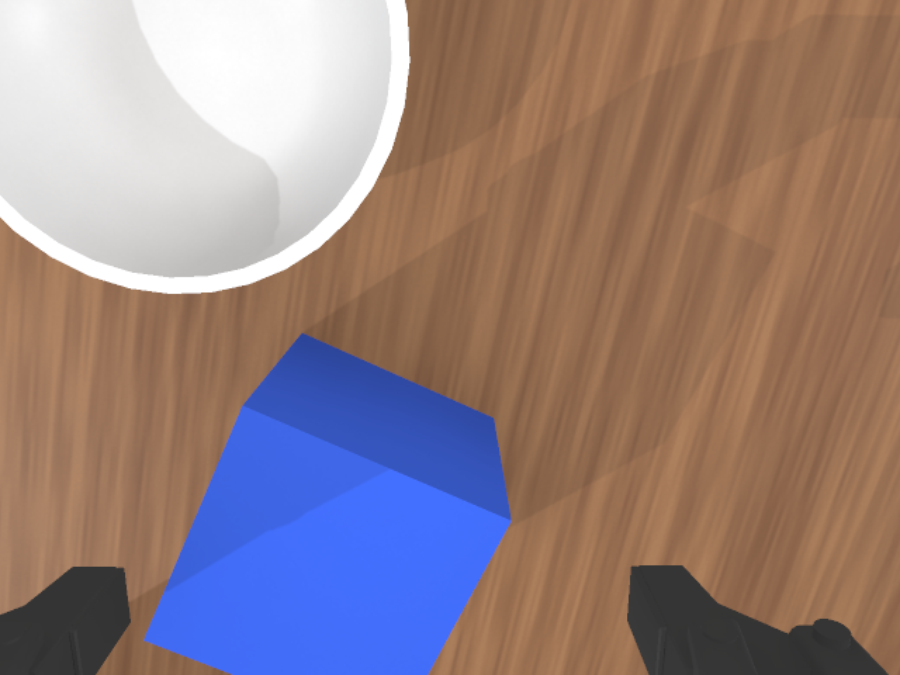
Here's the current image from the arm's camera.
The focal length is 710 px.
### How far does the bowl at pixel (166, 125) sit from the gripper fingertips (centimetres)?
About 9.9 cm.

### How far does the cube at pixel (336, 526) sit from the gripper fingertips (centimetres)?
About 1.3 cm.

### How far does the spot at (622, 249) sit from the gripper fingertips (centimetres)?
About 8.6 cm.

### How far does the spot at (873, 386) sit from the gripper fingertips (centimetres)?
About 12.0 cm.

